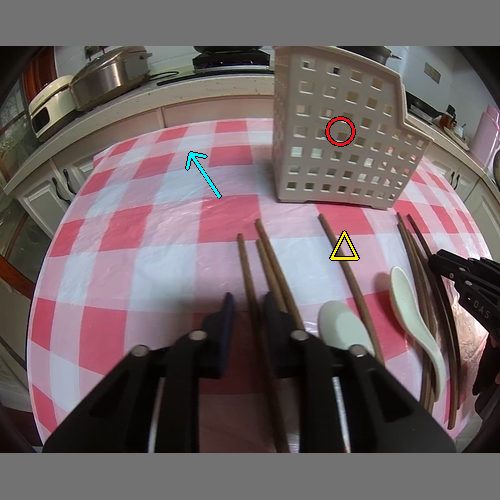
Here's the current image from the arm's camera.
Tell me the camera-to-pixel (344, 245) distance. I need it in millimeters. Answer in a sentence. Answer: Pixel (344, 245) has a depth from the camera of 156 millimetres.
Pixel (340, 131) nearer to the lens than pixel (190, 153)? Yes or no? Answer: Yes
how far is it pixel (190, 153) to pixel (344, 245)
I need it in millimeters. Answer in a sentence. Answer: In the real scene, pixel (190, 153) and pixel (344, 245) are separated by 234 millimetres, point to point.
